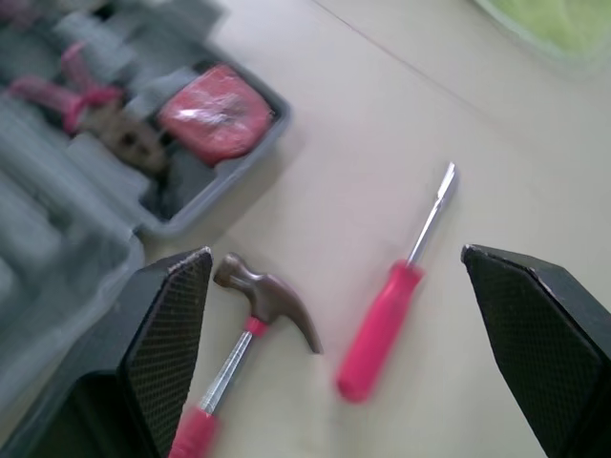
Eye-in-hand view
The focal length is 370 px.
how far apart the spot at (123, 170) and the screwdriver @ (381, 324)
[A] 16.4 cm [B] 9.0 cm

[A] 16.4 cm

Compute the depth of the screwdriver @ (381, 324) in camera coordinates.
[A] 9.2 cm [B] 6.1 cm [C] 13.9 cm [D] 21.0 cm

[D] 21.0 cm

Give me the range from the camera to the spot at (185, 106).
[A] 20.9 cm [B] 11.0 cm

[A] 20.9 cm

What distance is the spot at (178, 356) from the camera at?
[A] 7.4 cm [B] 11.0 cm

[A] 7.4 cm

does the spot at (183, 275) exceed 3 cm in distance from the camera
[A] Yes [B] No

[A] Yes

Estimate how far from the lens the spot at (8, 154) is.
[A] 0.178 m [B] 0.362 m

[A] 0.178 m

